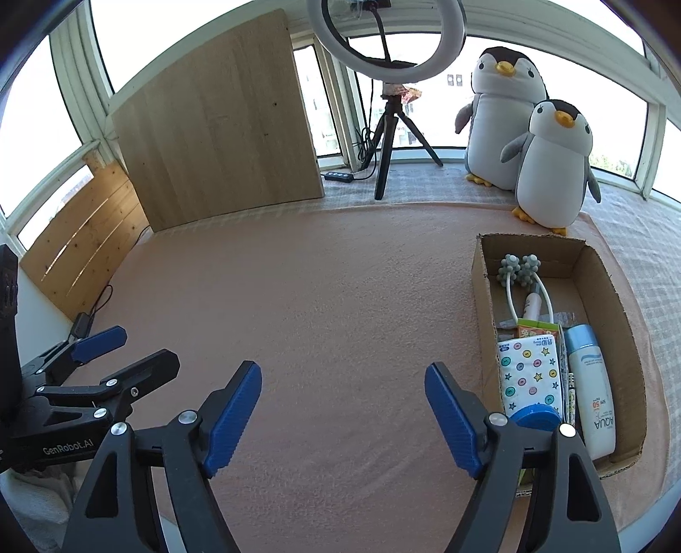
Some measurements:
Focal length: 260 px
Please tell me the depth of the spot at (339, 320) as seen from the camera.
30.6 centimetres
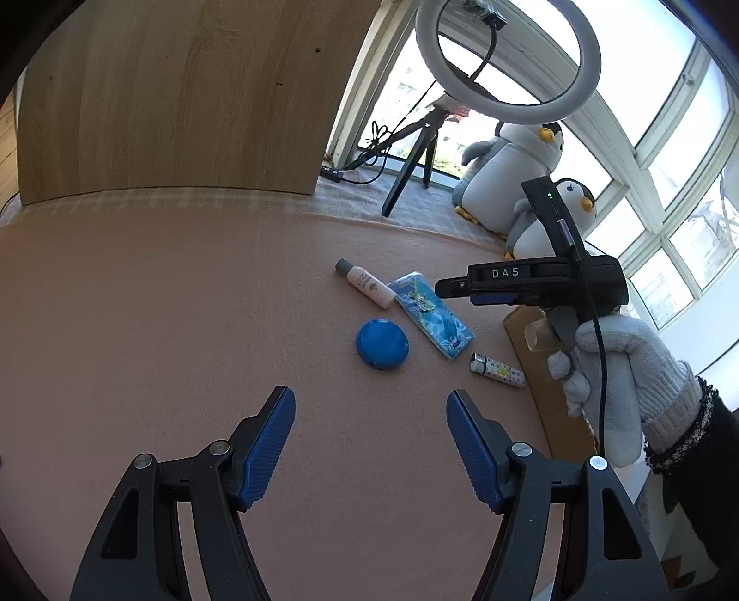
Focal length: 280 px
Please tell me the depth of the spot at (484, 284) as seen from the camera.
20.7 centimetres
